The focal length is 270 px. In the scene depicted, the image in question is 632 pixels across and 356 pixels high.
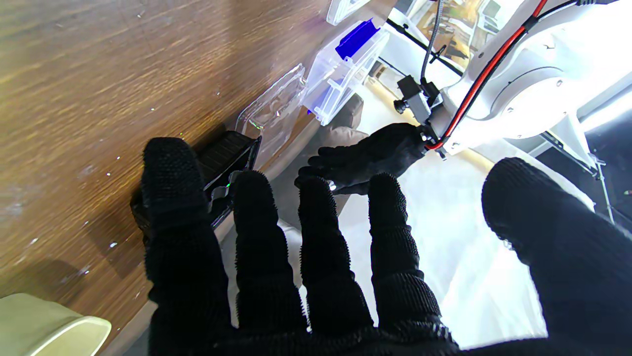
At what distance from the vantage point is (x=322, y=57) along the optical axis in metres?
0.474

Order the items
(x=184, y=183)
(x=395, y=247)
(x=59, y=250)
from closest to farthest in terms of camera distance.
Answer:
(x=184, y=183), (x=395, y=247), (x=59, y=250)

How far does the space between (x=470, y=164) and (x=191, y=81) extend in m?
1.030

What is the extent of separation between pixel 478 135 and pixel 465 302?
1.953 feet

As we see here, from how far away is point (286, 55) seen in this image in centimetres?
34.2

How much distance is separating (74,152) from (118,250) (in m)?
0.152

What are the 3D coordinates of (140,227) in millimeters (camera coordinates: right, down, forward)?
(-172, 49, 254)

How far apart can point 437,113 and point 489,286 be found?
689 mm

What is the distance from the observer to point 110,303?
12.61 inches

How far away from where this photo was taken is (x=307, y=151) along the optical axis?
788mm

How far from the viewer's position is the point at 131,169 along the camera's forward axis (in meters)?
0.203

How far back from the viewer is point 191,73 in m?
0.197

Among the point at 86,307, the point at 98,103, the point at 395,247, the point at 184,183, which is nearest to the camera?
the point at 184,183

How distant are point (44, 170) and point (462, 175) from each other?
104.4cm

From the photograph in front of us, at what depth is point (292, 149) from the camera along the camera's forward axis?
75.7cm

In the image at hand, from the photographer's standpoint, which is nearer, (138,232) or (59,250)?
(59,250)

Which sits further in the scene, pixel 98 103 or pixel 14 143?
pixel 98 103

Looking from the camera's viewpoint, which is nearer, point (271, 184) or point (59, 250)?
point (59, 250)

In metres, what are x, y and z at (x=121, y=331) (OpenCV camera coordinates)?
(-0.317, 0.245, 0.419)

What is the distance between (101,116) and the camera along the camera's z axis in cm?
15.0

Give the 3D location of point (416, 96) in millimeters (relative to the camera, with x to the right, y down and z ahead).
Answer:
(101, -85, 289)

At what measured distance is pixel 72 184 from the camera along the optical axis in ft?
0.527

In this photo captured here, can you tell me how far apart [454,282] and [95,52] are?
2.766ft
